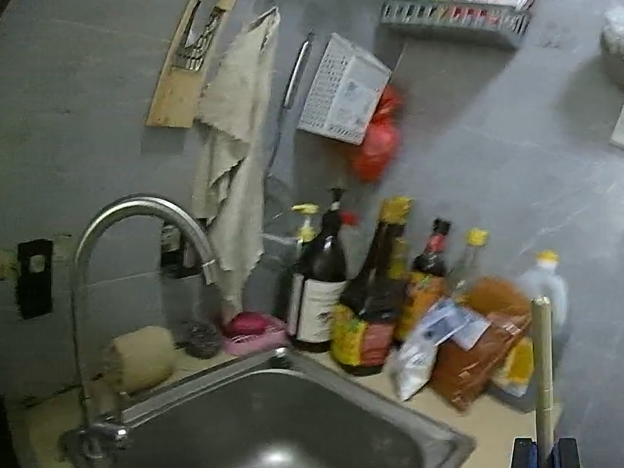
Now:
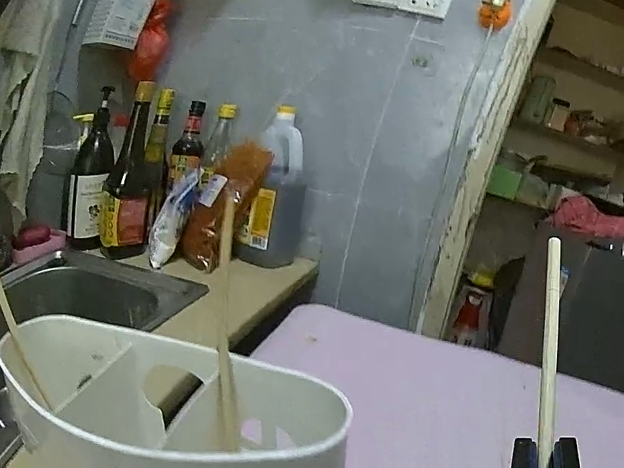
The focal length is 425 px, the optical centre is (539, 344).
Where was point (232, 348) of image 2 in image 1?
out of view
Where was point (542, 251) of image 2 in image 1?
out of view
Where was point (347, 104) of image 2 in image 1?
[607, 257]
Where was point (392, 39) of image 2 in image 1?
out of view
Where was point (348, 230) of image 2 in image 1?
[597, 382]
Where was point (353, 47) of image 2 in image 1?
[612, 195]
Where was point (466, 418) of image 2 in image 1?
out of view
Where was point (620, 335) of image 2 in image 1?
out of view
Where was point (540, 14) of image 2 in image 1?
out of view
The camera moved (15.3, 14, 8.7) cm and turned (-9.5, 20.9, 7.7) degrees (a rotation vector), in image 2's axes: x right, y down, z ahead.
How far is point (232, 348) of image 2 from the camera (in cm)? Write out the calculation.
Match in image 1: out of view, so can't triangulate
Depth by eye ~ 36.6 cm
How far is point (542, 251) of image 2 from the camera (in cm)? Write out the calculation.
Match in image 1: out of view, so can't triangulate
Depth by eye ~ 142.6 cm
